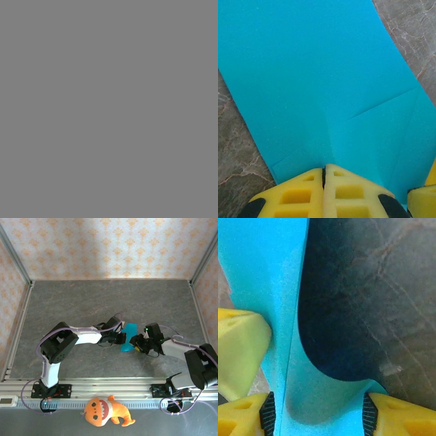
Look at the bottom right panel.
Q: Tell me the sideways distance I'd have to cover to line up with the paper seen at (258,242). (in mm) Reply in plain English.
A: Taken left-right from the claw, the paper seen at (258,242) is located 26 mm to the left.
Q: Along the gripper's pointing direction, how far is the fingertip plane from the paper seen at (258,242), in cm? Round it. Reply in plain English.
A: The forward offset of the paper seen at (258,242) from the gripper's fingertips along the approach axis is 4 cm.
